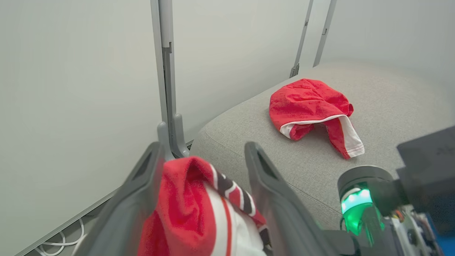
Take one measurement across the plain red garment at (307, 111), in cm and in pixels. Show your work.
Physical size: about 20.3 cm
Endpoints: (270, 98), (353, 127)
Size in pixels = sqrt((353 - 270)^2 + (127 - 98)^2) = 88 px
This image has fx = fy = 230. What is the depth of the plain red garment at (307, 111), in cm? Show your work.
Distance from the camera = focal length * physical size / size in pixels = 230 * 20.3 / 88 = 53.1 cm
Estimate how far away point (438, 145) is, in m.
0.082
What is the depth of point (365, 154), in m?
0.467
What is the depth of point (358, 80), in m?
0.817
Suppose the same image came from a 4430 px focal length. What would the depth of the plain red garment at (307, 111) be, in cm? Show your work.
Distance from the camera = focal length * physical size / size in pixels = 4430 * 20.3 / 88 = 1021.9 cm
